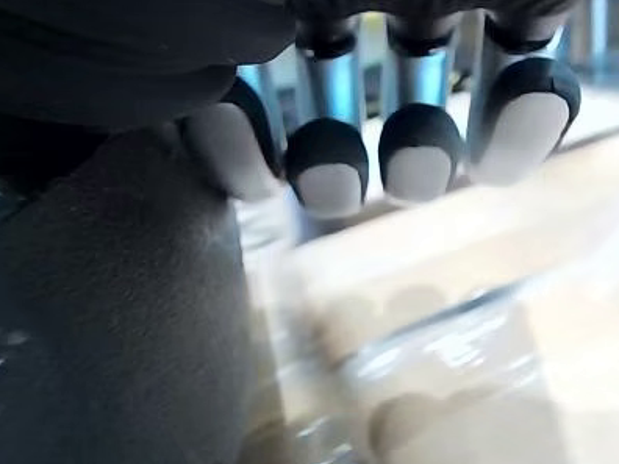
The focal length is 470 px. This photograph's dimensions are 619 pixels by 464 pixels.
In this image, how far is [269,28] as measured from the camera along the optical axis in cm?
6.0

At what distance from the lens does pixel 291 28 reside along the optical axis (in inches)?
2.55

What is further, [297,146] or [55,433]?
[297,146]

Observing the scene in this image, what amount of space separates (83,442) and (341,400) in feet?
0.379

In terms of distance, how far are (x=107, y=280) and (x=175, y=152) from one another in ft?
0.105

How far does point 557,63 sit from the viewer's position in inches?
3.63

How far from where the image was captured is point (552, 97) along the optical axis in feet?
0.296

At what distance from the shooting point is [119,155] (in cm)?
7.6

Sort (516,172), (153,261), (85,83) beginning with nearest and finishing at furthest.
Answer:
1. (85,83)
2. (153,261)
3. (516,172)

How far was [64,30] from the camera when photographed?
49 mm

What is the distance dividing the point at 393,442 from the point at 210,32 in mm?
137

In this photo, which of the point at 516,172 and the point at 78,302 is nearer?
the point at 78,302

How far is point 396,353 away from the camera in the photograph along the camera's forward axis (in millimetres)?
181

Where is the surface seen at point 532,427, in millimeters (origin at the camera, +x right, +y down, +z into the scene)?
(68, 59, 142)

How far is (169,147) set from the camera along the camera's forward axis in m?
0.091

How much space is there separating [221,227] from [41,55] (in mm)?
53

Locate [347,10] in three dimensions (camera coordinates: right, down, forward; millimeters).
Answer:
(7, -43, 88)

